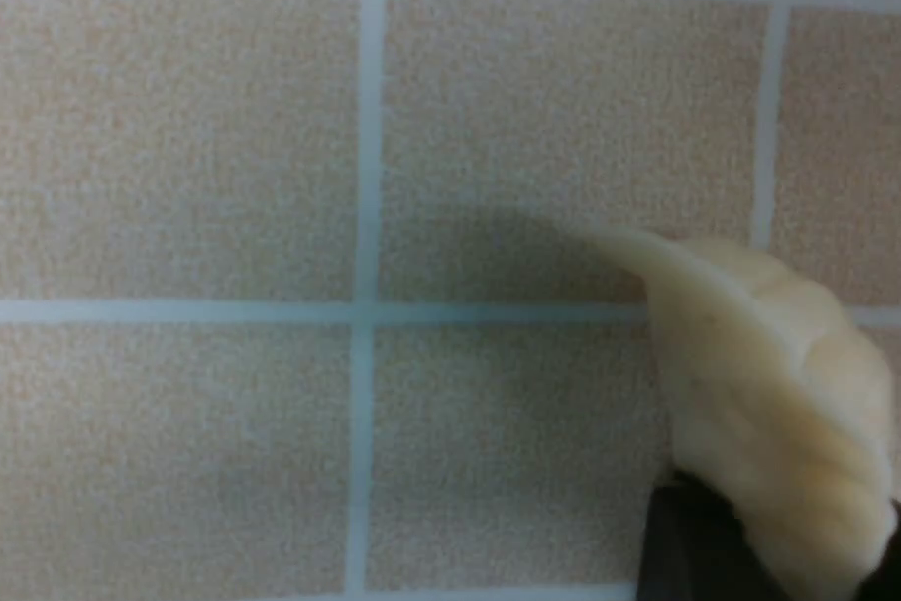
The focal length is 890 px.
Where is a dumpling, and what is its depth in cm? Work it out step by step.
Pixel: (777, 378)
Edge pixels: (625, 228), (888, 538)
Size in pixels = sqrt((888 - 625)^2 + (538 - 228)^2) = 407 px
Real size: about 4.6 cm
Depth = focal length * real size / size in pixels = 890 * 4.6 / 407 = 10.1 cm
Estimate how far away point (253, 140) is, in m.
0.103
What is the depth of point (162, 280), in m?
0.105
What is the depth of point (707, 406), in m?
0.111
